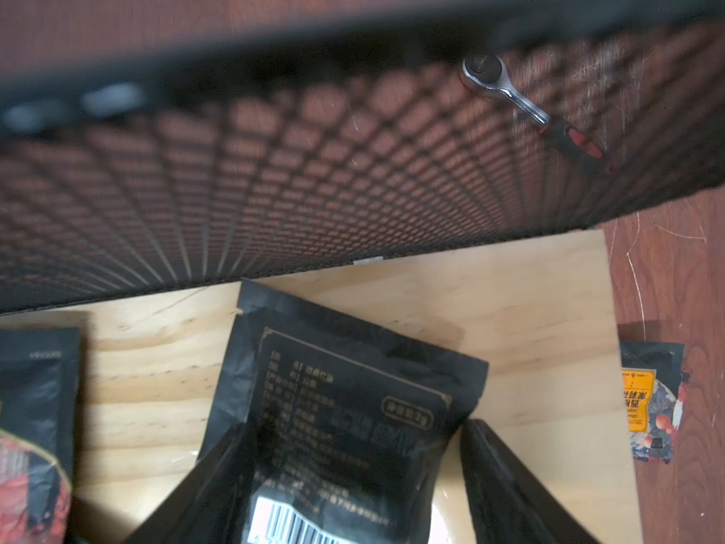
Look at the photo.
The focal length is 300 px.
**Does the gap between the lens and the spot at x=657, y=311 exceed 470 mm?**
Nope.

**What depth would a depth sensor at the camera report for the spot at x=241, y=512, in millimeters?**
82

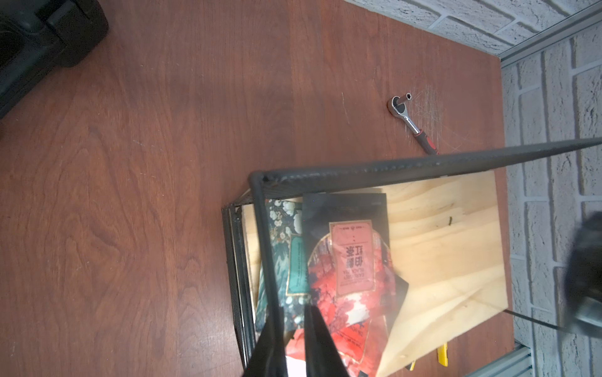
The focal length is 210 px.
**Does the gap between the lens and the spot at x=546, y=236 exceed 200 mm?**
Yep.

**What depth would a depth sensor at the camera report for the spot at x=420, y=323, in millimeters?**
188

